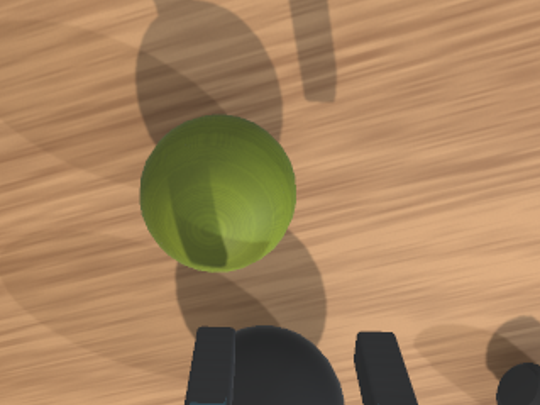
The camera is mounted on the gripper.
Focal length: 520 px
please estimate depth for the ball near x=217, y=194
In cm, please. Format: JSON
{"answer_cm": 12}
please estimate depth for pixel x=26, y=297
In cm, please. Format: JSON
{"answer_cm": 19}
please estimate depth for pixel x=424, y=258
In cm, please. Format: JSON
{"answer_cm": 18}
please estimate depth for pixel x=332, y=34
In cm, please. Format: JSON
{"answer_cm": 14}
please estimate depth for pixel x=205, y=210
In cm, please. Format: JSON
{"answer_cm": 12}
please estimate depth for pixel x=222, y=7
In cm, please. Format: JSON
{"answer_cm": 14}
